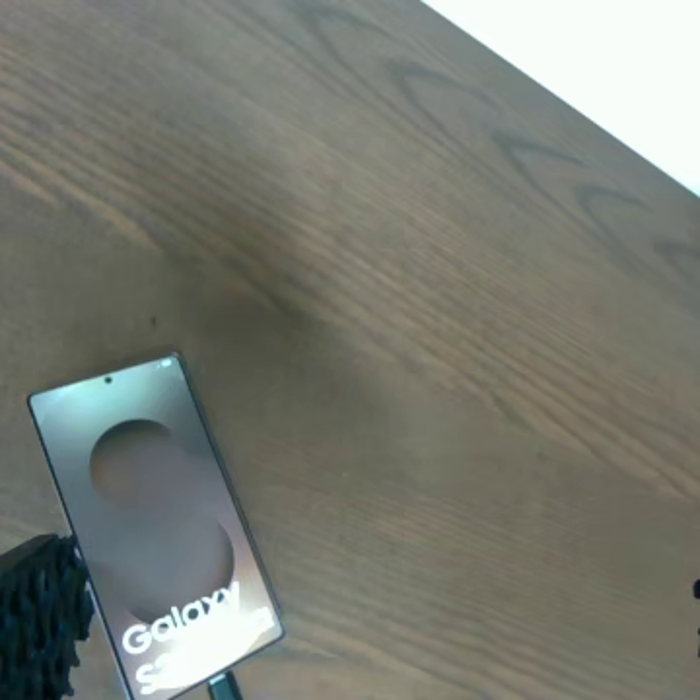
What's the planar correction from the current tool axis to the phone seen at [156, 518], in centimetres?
left 13 cm and down 14 cm

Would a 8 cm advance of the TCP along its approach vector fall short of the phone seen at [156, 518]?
yes

